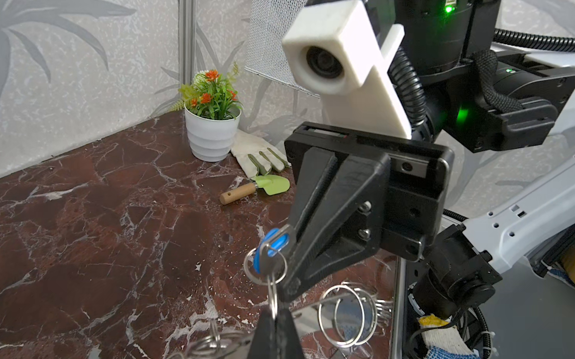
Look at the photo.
| line length the green trowel seen at 260,182 to the blue tag seen at 275,244 (centimeters) | 46.1 |
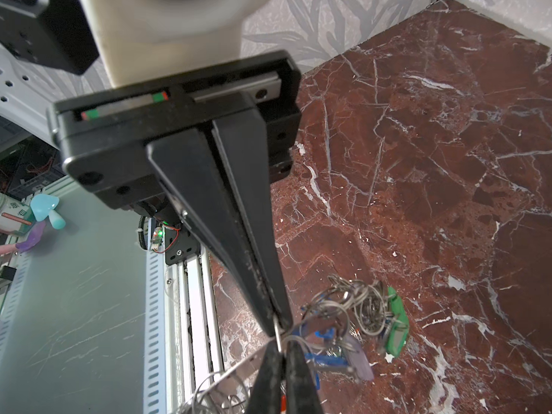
| line length the surface at 222,308 to the surface at 112,374 (centimeters) | 20.7 |
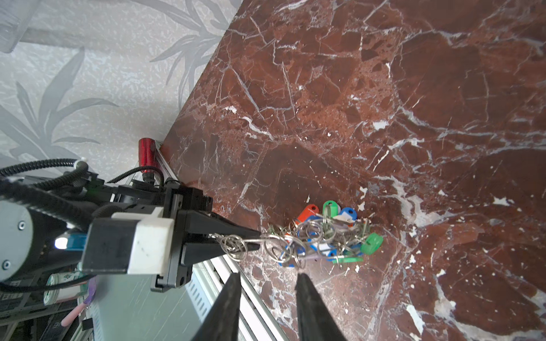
| line length the surface at 484,221 to the surface at 82,24 (centimeters) | 83.1 |
